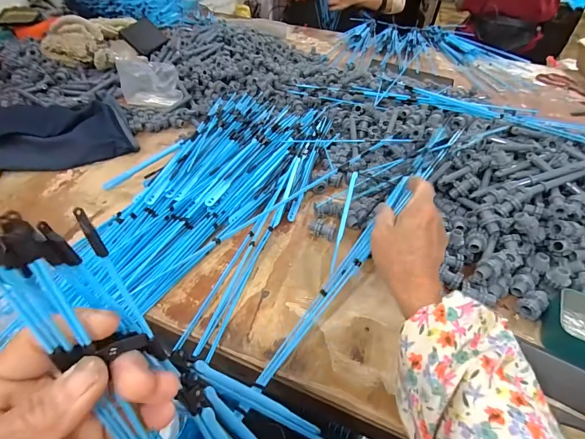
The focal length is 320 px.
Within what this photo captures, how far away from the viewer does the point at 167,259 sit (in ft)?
1.285

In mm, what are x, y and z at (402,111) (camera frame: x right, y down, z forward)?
(202, -199, 597)

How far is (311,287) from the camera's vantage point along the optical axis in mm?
382

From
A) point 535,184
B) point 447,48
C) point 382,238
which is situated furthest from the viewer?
point 447,48

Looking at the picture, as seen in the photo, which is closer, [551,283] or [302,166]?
[551,283]

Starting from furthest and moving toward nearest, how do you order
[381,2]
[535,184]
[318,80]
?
[381,2] > [318,80] > [535,184]

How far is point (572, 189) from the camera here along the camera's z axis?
1.396ft

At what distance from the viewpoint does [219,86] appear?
27.69 inches

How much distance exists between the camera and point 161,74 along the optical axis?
65.6 centimetres

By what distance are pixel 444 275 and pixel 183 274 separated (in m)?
0.313

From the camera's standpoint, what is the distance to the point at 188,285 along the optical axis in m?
0.376

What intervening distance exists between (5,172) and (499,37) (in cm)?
205.9

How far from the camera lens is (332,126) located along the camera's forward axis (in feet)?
2.010

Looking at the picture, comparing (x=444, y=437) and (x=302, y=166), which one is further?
(x=302, y=166)

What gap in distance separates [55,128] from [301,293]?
0.529m

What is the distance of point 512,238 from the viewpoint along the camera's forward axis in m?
0.397

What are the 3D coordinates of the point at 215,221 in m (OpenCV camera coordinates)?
(-0.103, 0.003, 0.426)

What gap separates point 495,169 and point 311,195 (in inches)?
10.61

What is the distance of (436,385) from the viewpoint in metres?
0.223

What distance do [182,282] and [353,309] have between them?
0.204m

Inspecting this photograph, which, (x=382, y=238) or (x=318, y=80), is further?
(x=318, y=80)

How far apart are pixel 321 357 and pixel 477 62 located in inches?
42.18

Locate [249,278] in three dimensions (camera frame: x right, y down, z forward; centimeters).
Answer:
(-5.2, 7.1, 38.6)
